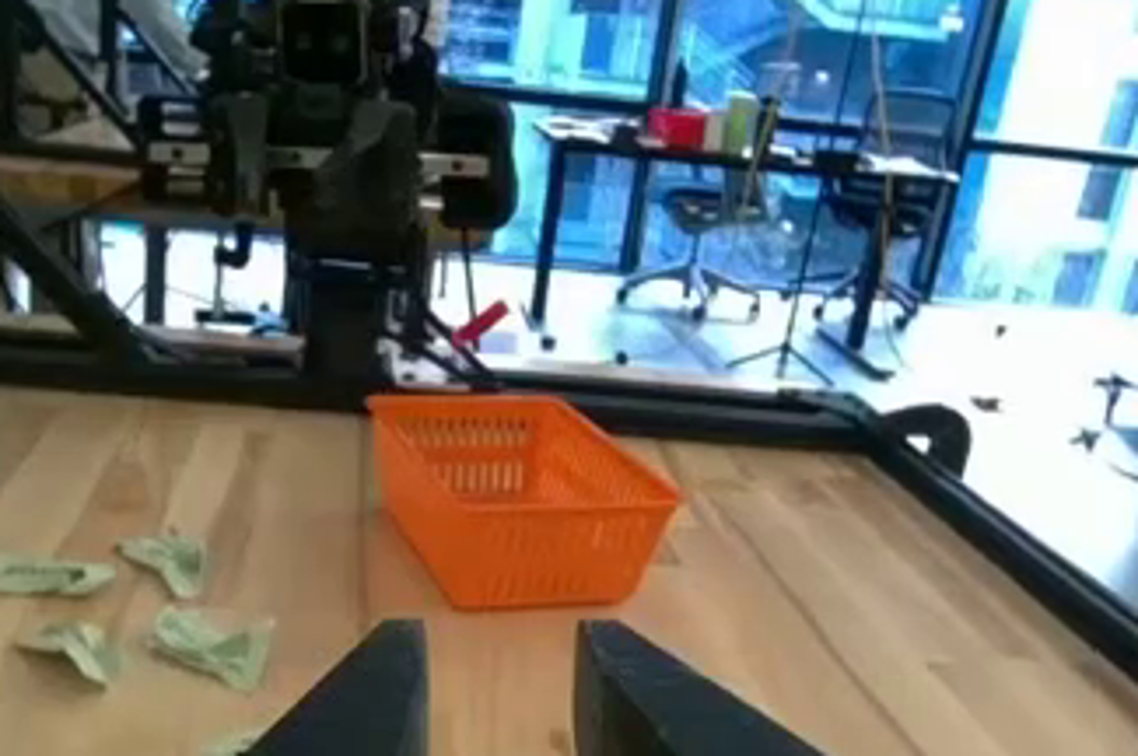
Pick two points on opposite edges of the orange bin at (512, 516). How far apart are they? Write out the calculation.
True size ≈ 14.3 cm
Edges: (386, 502), (677, 502)
Apparent size = 677 − 386 = 291 px
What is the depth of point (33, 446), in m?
0.645
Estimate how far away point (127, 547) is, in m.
0.531
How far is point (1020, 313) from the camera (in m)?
4.197
